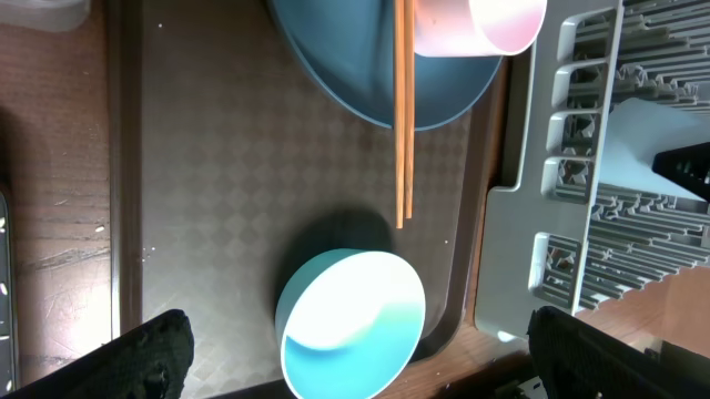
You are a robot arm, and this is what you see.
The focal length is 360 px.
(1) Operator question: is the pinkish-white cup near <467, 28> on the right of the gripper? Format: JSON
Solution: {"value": true}
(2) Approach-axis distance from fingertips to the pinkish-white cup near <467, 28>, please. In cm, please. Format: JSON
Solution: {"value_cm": 17.2}
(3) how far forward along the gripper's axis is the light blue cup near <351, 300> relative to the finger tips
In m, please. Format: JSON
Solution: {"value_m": 0.164}
